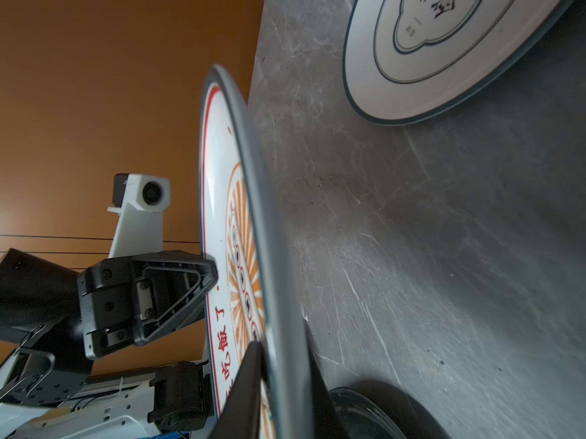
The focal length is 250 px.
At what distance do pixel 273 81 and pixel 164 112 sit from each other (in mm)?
270

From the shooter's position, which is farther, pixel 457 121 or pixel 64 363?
pixel 64 363

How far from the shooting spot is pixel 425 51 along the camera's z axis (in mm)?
196

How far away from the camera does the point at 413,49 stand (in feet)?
0.671

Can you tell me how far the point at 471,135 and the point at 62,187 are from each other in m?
0.695

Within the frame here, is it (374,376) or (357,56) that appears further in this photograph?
(357,56)

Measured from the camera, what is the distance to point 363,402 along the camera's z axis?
0.208 meters

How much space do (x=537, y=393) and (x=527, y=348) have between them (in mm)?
19

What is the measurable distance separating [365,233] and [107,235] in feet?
1.955

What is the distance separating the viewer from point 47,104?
454 millimetres

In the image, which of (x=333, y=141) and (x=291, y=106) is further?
(x=291, y=106)

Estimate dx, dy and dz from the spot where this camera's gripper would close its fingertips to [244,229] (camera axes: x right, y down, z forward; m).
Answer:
(-0.015, -0.044, 0.015)

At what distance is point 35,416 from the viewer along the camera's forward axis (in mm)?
246

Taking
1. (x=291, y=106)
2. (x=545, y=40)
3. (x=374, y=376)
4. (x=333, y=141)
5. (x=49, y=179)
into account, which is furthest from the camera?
(x=49, y=179)

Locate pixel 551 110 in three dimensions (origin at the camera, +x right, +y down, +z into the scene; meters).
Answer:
(0.135, -0.054, 0.137)

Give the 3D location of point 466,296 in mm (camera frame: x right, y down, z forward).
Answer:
(109, 45, 165)

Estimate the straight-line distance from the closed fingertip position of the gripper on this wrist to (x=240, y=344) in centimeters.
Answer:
5.4

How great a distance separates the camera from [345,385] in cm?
24.8

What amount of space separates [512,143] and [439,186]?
4.5 cm

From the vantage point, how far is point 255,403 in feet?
0.218

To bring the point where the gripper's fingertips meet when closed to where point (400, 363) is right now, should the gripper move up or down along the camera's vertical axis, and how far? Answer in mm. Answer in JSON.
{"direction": "down", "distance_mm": 57}

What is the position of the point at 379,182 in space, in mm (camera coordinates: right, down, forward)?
(78, -33, 231)

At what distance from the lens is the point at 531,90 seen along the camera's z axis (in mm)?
144

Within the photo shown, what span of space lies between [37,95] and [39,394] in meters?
0.507

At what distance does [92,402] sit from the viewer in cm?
37.2

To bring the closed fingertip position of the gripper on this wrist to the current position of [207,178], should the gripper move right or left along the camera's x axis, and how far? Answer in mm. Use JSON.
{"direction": "left", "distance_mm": 60}

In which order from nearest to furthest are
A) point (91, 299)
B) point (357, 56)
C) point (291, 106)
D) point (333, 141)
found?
1. point (91, 299)
2. point (357, 56)
3. point (333, 141)
4. point (291, 106)
